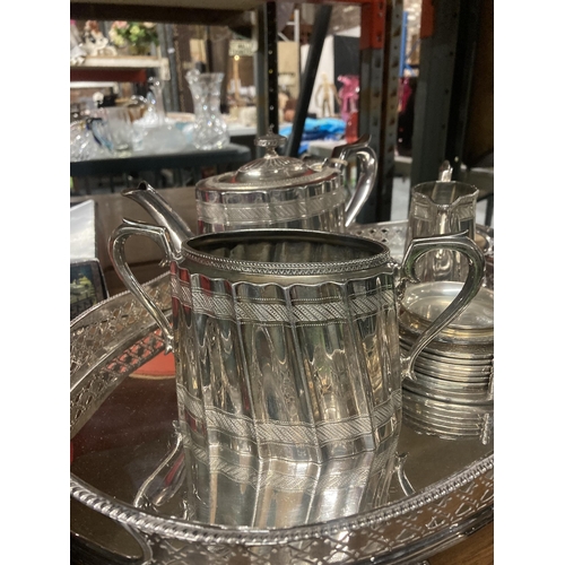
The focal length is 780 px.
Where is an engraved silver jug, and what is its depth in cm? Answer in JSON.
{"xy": [289, 338], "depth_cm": 45.5}
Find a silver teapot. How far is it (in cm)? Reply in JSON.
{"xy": [277, 192], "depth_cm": 60.8}
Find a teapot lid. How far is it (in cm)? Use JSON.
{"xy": [271, 164], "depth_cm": 64.5}
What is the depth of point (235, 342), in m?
0.46
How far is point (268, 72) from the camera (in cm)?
92.5
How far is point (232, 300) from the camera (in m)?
0.46
